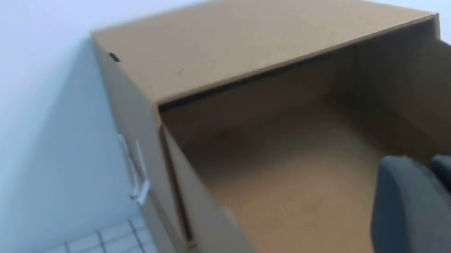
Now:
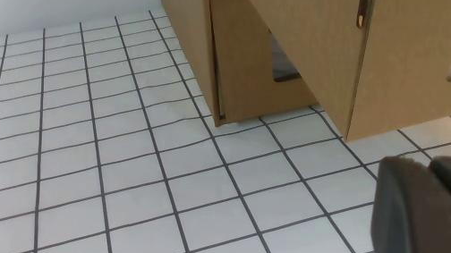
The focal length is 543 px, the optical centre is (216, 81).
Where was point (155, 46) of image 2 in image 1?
out of view
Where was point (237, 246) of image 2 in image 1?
out of view
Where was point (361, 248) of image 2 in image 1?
out of view
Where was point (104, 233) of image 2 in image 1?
out of view
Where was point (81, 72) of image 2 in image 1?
out of view
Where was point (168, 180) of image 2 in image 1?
out of view
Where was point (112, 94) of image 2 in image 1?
out of view
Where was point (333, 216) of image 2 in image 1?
out of view
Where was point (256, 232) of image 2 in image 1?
out of view
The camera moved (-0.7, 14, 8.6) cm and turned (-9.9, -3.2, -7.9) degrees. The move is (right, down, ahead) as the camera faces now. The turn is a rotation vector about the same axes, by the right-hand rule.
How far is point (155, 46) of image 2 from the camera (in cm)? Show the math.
Match in image 1: out of view, so can't triangulate
Estimated depth: about 61.9 cm
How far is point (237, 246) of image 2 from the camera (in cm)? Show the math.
Match in image 1: out of view, so can't triangulate
Estimated depth: about 33.6 cm
